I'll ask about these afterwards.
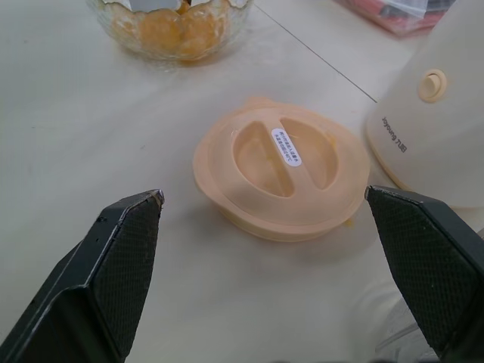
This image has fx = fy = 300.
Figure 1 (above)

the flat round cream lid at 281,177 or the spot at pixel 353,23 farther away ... the spot at pixel 353,23
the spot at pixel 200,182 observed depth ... 208mm
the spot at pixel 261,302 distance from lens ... 186mm
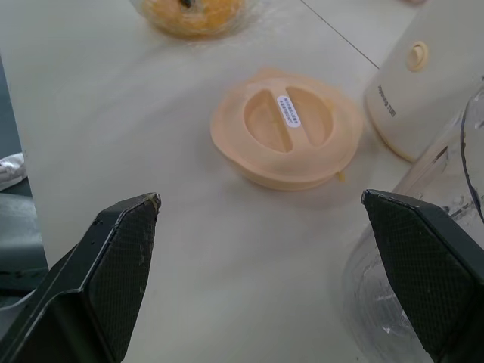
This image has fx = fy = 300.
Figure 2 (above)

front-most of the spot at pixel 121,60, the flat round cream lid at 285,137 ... the flat round cream lid at 285,137
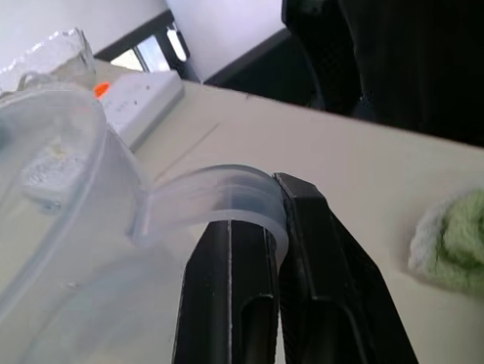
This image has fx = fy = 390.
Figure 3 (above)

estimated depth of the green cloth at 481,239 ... 165mm
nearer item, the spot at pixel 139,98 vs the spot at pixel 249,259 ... the spot at pixel 249,259
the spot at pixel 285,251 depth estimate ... 72mm
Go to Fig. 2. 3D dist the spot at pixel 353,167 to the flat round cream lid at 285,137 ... 70mm
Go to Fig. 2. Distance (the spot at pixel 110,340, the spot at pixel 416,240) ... 75mm
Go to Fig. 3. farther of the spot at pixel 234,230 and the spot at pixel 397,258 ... the spot at pixel 397,258
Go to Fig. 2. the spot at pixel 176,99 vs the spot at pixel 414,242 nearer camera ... the spot at pixel 414,242
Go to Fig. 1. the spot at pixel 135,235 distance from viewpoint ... 77mm
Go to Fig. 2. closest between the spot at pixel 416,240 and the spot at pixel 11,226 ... the spot at pixel 416,240
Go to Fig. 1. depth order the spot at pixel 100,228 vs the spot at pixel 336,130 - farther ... the spot at pixel 336,130
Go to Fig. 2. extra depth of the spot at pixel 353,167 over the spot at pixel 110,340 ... 211mm
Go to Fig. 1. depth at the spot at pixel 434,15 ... 430mm
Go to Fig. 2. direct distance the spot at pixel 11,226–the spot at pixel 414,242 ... 409mm
